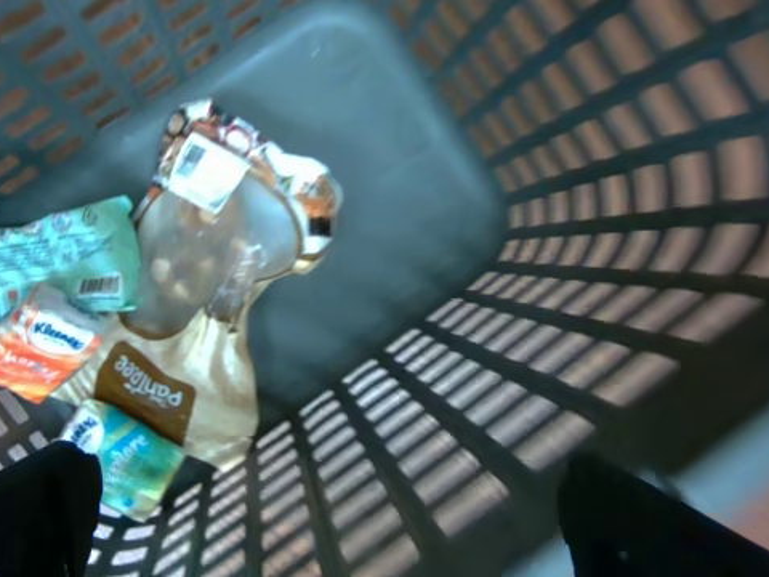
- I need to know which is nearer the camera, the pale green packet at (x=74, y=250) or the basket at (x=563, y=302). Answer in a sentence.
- Between the basket at (x=563, y=302) and the pale green packet at (x=74, y=250), the nearer to the camera turns out to be the basket.
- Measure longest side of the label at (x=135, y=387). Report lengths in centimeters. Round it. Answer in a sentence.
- In the real world, the longest dimension of the label at (x=135, y=387) is about 7 cm.
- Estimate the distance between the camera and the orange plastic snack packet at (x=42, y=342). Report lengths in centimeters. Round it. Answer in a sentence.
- Relative to the camera, the orange plastic snack packet at (x=42, y=342) sits at a depth of 31 cm.
